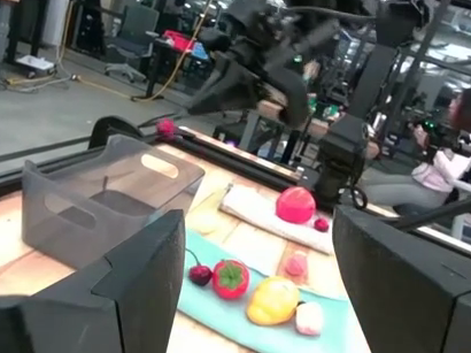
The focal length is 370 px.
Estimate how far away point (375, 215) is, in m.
0.761
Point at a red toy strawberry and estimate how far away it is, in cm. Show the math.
Pixel: (231, 277)
Endpoints: (230, 260), (230, 299)
Apparent size = 299 - 260 = 39 px
Physical size: about 3.8 cm
Depth = focal length * physical size / apparent size = 370 * 3.8 / 39 = 36.1 cm
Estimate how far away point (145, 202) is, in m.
0.532
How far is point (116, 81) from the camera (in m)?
4.772
